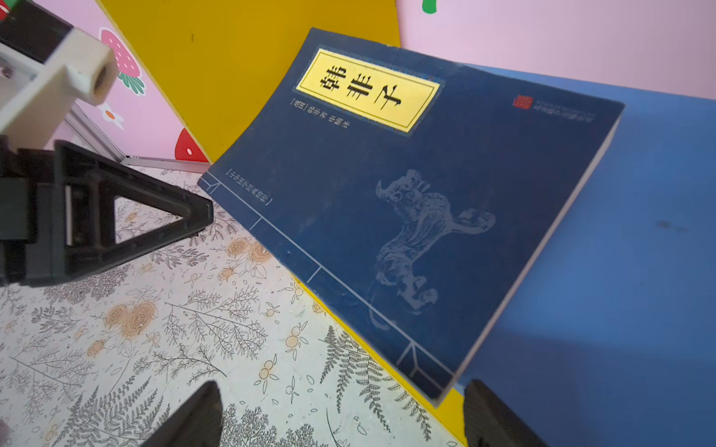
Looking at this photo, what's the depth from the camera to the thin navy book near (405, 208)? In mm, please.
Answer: about 137 mm
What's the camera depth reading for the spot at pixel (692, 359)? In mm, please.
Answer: about 108 mm
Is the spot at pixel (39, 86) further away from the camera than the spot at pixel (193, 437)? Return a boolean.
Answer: true
